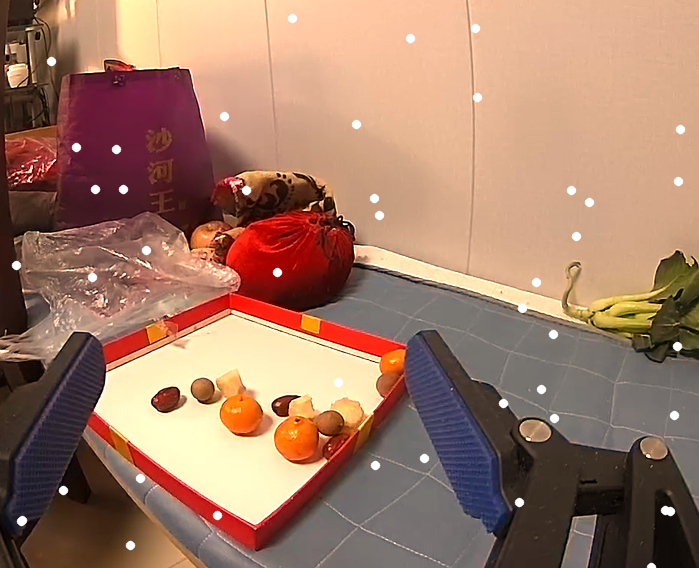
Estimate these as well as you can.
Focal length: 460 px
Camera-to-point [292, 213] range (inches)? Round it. 27 inches
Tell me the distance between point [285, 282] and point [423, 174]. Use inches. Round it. 10 inches
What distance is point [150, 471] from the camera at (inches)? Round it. 12 inches
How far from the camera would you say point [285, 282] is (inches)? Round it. 23 inches
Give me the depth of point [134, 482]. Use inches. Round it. 12 inches
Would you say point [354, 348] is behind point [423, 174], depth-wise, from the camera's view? no
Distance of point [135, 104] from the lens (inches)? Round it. 23 inches
